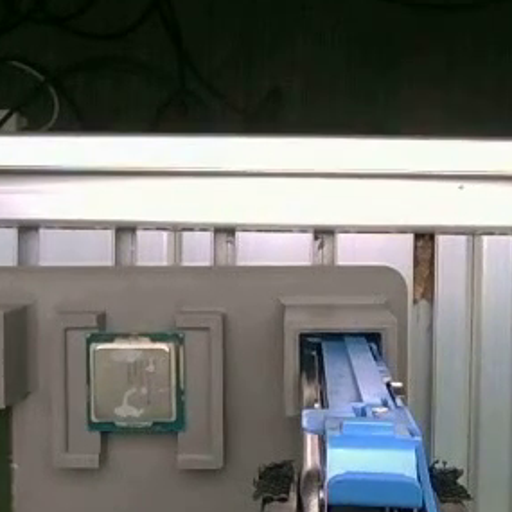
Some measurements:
Any idea how wide the processor chip is?
A. 22 mm
B. 58 mm
C. 93 mm
D. 35 mm
D
What distance separates the processor chip from the camera?
A. 150 mm
B. 266 mm
C. 471 mm
B
